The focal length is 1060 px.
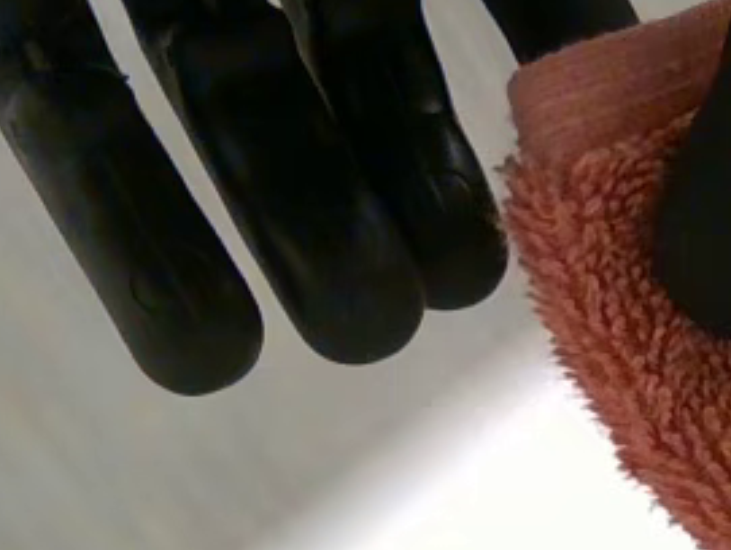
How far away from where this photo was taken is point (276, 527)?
589mm

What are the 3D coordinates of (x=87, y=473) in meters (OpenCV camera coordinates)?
(-0.144, 0.104, 0.562)

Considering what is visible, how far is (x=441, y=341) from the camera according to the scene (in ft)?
1.996

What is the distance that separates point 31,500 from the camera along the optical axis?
21.89 inches

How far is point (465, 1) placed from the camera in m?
0.602

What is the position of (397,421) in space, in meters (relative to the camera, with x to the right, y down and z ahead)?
(0.019, 0.085, 0.604)

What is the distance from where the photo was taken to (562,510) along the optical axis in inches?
17.23

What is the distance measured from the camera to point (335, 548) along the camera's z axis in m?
0.557

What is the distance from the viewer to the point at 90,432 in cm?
56.2

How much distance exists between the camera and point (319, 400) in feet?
1.942

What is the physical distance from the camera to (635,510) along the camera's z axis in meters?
0.402
